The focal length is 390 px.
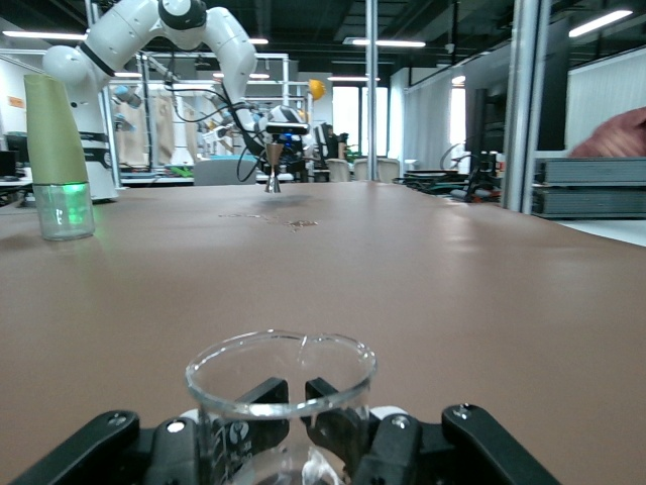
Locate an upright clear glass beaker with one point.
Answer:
(280, 397)

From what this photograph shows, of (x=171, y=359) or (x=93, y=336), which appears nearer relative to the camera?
(x=171, y=359)

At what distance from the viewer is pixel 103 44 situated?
0.999m

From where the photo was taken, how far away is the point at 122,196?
51.17 inches

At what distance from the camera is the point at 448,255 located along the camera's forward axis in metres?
0.476

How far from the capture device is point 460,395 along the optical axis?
19.9 centimetres

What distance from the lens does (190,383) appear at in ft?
0.363

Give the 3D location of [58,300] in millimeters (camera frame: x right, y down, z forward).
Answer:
(-234, 49, 339)

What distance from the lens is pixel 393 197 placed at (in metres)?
1.131

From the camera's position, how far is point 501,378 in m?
0.213

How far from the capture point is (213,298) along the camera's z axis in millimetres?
340

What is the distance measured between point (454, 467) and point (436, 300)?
0.785 feet

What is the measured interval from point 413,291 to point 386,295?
27 millimetres

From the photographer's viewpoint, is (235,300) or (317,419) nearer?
(317,419)

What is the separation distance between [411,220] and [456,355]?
19.91 inches

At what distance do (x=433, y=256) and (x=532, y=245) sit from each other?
15.1 centimetres

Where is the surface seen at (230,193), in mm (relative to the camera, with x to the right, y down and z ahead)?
(-327, -175, 1353)

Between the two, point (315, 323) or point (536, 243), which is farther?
point (536, 243)
